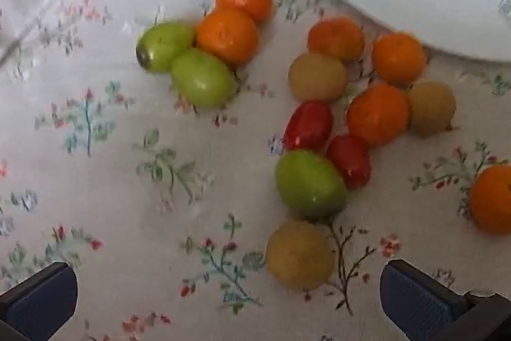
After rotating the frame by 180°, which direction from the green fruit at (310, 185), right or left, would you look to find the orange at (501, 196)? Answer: Left
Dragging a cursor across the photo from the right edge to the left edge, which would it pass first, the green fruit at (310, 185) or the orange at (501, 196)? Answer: The orange
